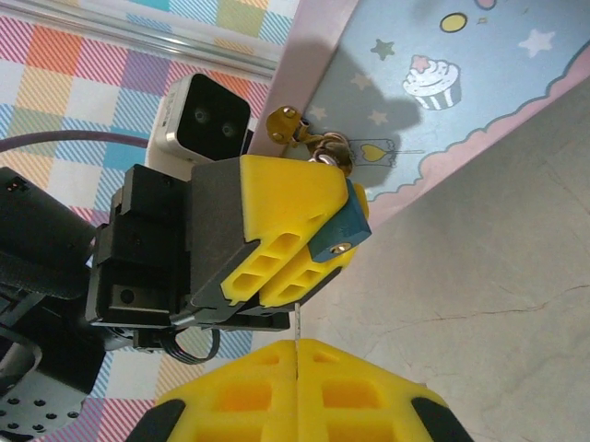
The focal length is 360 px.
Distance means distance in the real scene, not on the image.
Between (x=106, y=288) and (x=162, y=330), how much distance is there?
54mm

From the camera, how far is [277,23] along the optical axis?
0.698 meters

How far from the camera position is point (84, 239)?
0.201 metres

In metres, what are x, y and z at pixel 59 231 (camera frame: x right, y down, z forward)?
(-0.123, 0.005, 0.191)

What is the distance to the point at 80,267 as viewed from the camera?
19.5 centimetres

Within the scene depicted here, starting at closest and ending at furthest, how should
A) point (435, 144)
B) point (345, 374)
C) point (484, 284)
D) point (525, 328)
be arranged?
1. point (345, 374)
2. point (435, 144)
3. point (525, 328)
4. point (484, 284)

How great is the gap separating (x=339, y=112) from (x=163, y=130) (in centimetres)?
9.9

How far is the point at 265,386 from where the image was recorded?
7.1 cm

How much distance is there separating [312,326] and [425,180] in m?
0.279

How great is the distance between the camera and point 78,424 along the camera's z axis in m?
0.663

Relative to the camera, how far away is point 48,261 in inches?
7.21

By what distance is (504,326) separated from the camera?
0.156 m

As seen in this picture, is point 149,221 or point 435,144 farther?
point 149,221

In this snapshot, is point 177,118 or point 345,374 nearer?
point 345,374

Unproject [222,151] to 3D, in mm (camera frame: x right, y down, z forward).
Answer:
(-37, -38, 197)

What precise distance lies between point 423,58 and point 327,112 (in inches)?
1.51

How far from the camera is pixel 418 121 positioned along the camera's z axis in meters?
0.119
